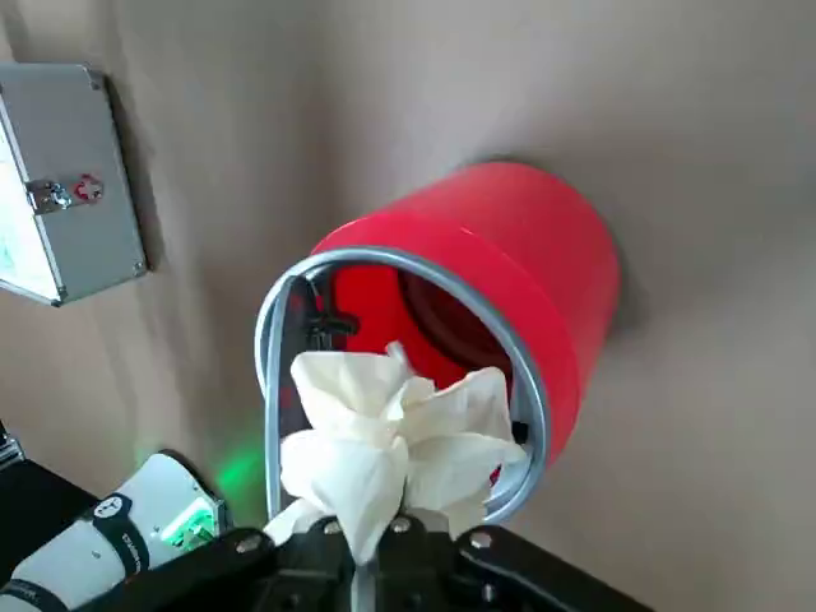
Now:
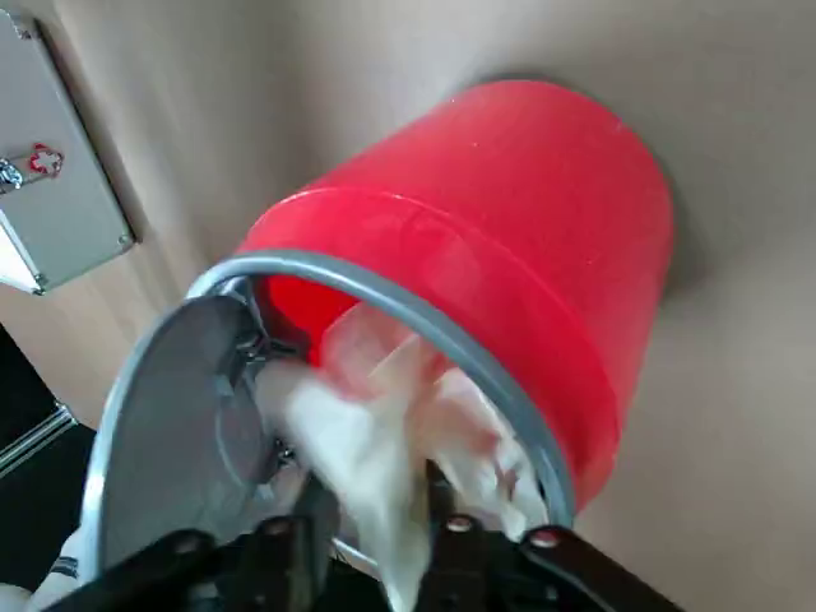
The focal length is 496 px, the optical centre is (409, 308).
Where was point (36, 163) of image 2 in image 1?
[81, 190]
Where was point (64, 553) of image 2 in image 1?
[12, 580]
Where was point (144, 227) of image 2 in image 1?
[159, 259]
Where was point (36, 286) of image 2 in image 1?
[57, 298]
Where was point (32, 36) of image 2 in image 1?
[100, 88]
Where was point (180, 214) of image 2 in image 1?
[200, 248]
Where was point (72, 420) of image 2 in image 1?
[18, 454]
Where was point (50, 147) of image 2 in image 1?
[95, 178]
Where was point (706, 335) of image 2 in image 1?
[644, 372]
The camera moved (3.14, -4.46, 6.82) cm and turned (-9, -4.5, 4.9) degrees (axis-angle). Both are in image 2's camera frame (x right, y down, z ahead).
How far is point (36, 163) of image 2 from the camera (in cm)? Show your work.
In image 1: (81, 190)
Lens distortion: small
Without the rotation = (81, 190) rotated by (9, 4.5, -4.9) degrees = (109, 139)
Parallax in x = 109 - 36 = 73 px
Pixels from centre = 109 - 409 = -300 px
Depth = (focal length × move right - pixels from centre × move ahead) / parallax = (496 × 3.14 - (-300) × 6.82) / 73 = (1557.44 - (-2046)) / 73 = 3603.44 / 73 = 49.4 cm
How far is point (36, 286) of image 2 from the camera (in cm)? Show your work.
In image 1: (57, 298)
Lens distortion: small
Without the rotation = (57, 298) rotated by (9, 4.5, -4.9) degrees = (106, 249)
Parallax in x = 106 - 36 = 70 px
Pixels from centre = 106 - 409 = -303 px
Depth = (focal length × move right - pixels from centre × move ahead) / parallax = (496 × 3.14 - (-303) × 6.82) / 70 = (1557.44 - (-2066.46)) / 70 = 3623.9 / 70 = 51.8 cm
